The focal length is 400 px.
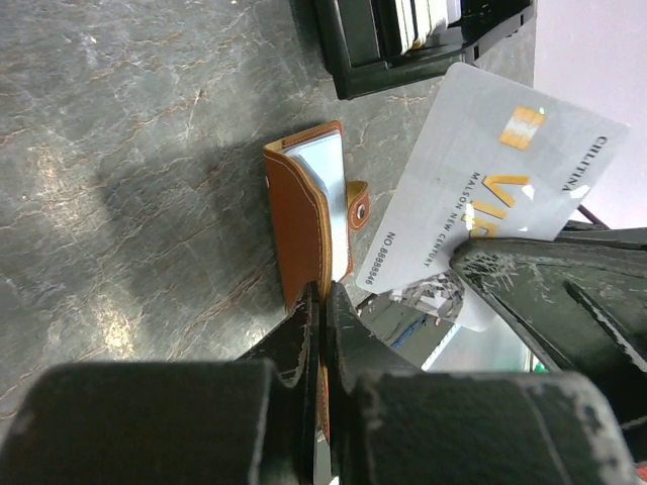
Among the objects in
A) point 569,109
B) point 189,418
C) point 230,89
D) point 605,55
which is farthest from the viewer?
point 605,55

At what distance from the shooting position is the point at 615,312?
0.129 m

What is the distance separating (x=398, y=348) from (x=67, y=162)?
29.4 centimetres

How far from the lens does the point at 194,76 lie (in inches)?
6.78

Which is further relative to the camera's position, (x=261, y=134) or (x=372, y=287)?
(x=261, y=134)

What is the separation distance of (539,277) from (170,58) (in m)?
0.164

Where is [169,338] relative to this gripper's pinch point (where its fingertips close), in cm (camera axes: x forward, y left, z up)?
(3.0, 7.1, -2.4)

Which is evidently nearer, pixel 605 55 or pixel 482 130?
pixel 482 130

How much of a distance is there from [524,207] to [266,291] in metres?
0.144

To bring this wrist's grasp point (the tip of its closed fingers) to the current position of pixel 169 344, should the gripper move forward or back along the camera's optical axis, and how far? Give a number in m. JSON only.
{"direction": "forward", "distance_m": 0.031}

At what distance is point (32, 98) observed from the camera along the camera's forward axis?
0.129 meters

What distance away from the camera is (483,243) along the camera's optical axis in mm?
130

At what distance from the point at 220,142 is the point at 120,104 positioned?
0.047 meters

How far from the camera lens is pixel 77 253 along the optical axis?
0.145 metres

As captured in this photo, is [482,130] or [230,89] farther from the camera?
[230,89]

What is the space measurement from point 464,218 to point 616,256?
47mm

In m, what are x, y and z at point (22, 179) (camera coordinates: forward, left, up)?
(0.130, 0.102, 0.021)

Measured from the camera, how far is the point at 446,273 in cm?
14.2

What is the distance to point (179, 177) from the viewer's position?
17.3cm

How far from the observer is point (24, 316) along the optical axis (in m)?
0.135

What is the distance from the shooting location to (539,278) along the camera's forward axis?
12.9cm

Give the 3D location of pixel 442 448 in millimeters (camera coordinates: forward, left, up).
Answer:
(30, -9, -16)

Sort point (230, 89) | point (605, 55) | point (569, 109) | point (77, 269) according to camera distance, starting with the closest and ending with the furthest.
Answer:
point (569, 109) → point (77, 269) → point (230, 89) → point (605, 55)

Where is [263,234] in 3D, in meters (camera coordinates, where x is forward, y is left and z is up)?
(0.216, 0.036, 0.005)

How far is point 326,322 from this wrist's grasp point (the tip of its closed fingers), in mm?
40

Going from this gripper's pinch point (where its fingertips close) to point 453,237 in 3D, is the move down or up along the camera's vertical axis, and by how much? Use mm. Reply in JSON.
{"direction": "up", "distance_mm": 22}

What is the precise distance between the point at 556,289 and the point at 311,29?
0.611ft
